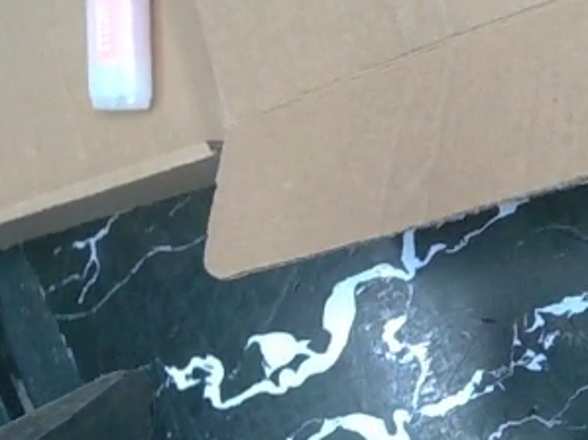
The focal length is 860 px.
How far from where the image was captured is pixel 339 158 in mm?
212

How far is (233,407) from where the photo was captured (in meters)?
0.317

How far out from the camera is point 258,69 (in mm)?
246

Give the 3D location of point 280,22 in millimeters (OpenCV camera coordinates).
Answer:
(-3, -53, 240)

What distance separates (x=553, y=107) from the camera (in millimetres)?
174

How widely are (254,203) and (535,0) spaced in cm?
8.5

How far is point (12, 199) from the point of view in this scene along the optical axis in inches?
14.09

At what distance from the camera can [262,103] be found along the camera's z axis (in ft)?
0.804

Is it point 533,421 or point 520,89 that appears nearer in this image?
point 520,89

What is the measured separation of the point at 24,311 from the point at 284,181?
17.9cm

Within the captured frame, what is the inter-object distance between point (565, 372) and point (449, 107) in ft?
0.398

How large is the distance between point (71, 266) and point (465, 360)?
15.9 cm

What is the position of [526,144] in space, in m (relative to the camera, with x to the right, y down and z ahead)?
(0.048, -0.016, 0.174)

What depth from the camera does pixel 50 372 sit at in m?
0.351

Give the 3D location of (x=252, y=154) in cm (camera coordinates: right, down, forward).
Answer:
(-1.0, -1.7, 23.6)

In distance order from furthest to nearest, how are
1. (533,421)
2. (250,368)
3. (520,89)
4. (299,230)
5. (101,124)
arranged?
(101,124) → (250,368) → (533,421) → (299,230) → (520,89)

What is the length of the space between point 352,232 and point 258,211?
0.034 metres

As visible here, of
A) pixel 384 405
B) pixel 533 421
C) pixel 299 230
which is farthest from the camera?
pixel 384 405

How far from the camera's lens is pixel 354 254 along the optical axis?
0.998ft

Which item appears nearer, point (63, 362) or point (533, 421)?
point (533, 421)

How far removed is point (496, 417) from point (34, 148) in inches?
8.19

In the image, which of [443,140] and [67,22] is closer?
[443,140]

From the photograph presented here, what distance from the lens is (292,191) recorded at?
21.6 centimetres
